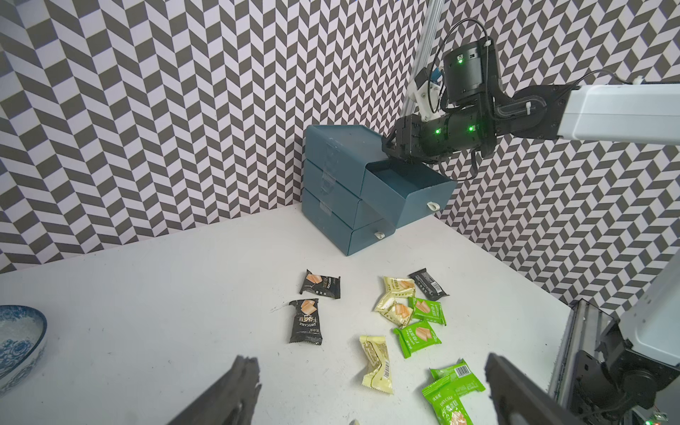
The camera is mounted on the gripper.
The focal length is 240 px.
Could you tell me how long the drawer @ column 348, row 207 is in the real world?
20.5 cm
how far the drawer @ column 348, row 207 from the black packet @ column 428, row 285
25.3 cm
